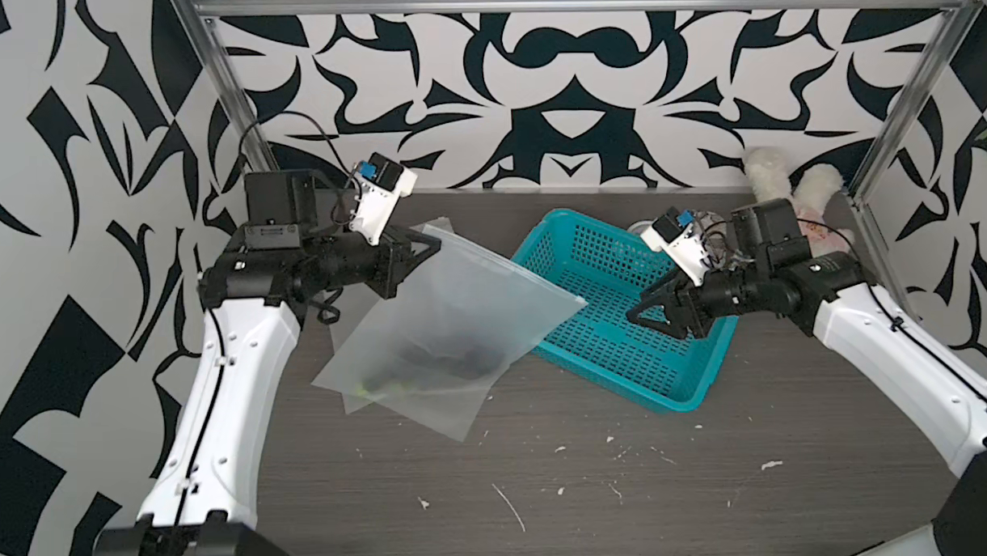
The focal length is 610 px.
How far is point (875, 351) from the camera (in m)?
0.53
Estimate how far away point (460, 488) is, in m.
0.87
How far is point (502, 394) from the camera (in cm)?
95.6
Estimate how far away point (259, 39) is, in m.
1.00
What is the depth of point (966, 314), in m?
0.97
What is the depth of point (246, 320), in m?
0.50
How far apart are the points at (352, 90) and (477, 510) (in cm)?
73.2
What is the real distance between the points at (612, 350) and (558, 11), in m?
0.55
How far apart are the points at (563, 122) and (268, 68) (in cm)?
51.8
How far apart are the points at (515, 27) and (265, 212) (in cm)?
58.1
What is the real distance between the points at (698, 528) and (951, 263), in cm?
60.6
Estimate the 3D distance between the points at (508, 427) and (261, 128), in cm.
71.5
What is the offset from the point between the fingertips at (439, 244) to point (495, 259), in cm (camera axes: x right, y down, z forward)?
6.5, 1.8, 3.3
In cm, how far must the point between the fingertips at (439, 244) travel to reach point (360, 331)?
18.2
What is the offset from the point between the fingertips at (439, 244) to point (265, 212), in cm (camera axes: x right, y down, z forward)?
-13.3, -2.7, -17.1
